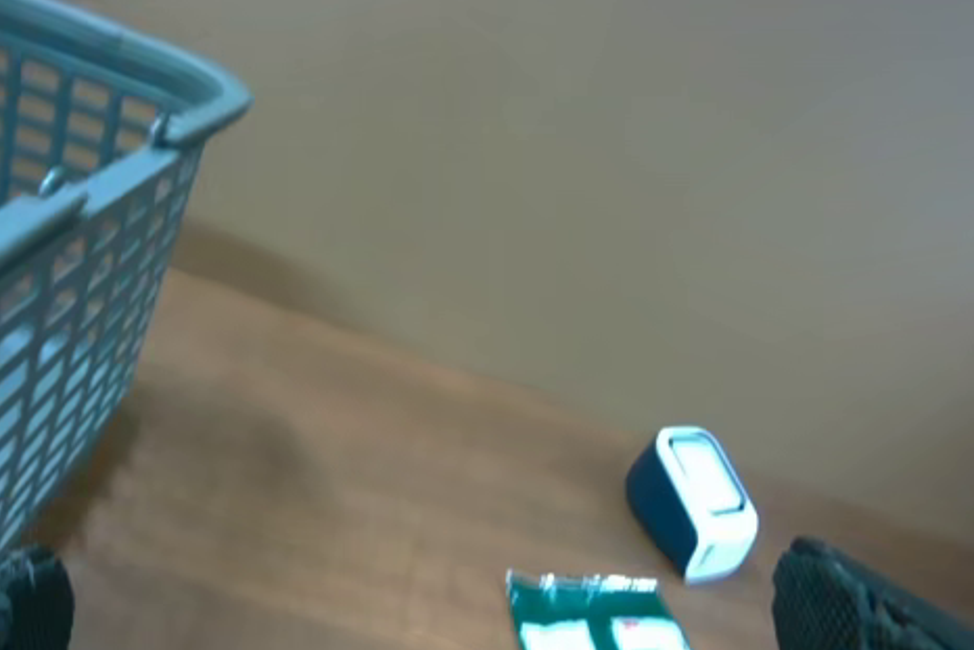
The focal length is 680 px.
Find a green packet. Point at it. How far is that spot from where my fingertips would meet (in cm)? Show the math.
Where the fingertips would meet: at (416, 580), depth ≈ 9.5 cm
Green packet: at (605, 648), depth ≈ 49.6 cm
Forward = object depth - fingertip depth = 49.6 - 9.5 = 40.1 cm
Right of the fingertips ≈ 13.4 cm
Down from the fingertips ≈ 19.3 cm
Distance = √(forward² + right² + down²) = √(40.1² + 13.4² + 19.3²) = 46.5 cm
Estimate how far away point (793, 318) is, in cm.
73.9
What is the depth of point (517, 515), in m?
0.615
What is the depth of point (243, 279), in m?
0.763
